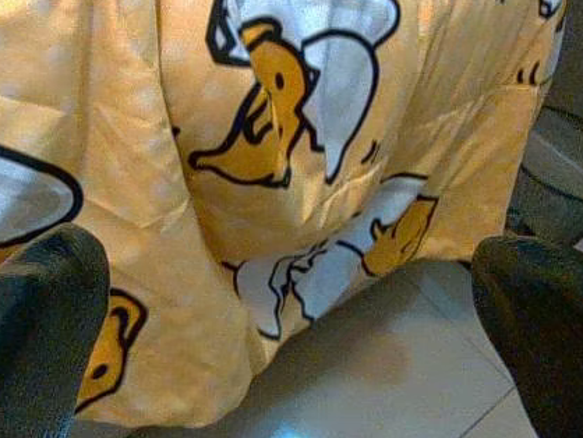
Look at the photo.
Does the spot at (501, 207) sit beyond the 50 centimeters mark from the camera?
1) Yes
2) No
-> 1)
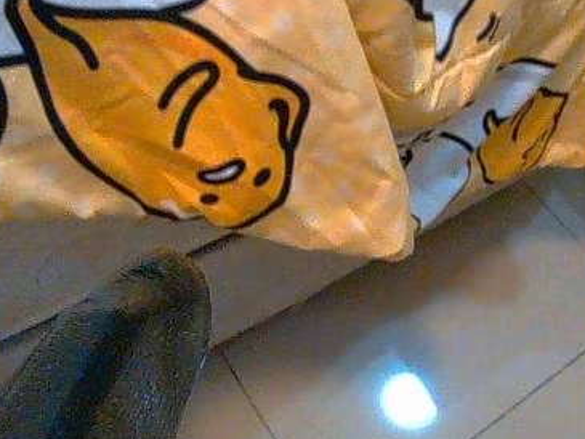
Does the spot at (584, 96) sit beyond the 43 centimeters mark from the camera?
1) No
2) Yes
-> 2)
